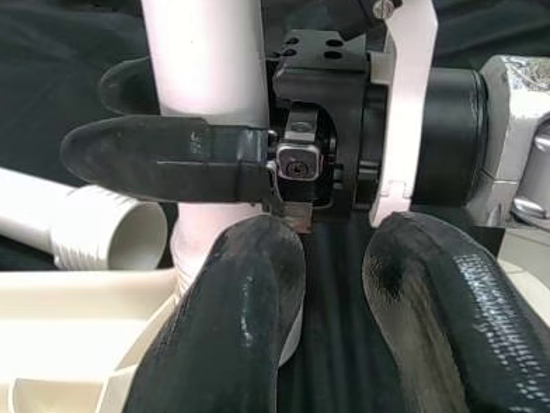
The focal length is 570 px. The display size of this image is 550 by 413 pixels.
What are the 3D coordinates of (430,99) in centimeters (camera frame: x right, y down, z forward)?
(4.6, -3.2, 16.9)

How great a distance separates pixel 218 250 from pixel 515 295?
0.136 ft

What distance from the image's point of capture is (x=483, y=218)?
18.2cm

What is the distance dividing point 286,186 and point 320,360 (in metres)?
0.130

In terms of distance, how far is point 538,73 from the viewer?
0.544 ft

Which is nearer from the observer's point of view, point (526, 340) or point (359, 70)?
point (526, 340)

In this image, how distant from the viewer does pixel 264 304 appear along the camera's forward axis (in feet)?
0.227

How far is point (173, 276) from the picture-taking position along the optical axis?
231mm

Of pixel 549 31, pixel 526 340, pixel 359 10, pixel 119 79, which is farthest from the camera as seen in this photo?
pixel 549 31

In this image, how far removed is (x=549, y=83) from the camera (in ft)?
0.535

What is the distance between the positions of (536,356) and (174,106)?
0.429 feet

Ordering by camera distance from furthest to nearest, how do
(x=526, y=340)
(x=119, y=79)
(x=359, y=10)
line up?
1. (x=119, y=79)
2. (x=359, y=10)
3. (x=526, y=340)

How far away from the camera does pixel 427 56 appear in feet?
0.489

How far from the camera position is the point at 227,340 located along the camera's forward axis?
0.063m

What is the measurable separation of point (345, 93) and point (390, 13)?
2.8 cm

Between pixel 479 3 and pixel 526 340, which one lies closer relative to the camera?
pixel 526 340

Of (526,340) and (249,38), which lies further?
(249,38)

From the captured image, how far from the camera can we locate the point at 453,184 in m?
0.177

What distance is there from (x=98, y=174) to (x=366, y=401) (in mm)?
153

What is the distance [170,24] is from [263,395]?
12.0 centimetres

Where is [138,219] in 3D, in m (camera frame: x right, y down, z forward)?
(-0.060, 0.006, 0.252)

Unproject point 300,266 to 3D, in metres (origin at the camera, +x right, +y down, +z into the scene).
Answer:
(0.004, 0.010, 0.098)

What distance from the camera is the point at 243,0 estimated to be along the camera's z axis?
0.153 meters
